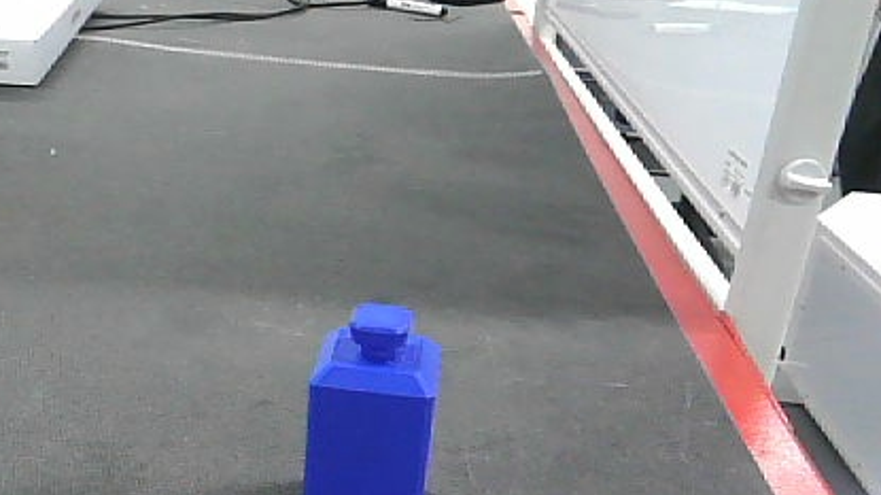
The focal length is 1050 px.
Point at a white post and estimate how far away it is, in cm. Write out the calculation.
Position in the image: (803, 115)
Edge pixels: (768, 125), (838, 143)
Size in pixels = √((838 − 768)² + (143 − 125)²) = 72 px
Real size ≈ 3.9 cm
Distance from the camera = focal length × real size ÷ size in pixels = 1050 × 3.9 ÷ 72 = 56.9 cm
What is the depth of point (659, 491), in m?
0.456
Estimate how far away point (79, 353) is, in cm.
53.4
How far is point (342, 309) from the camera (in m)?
0.611
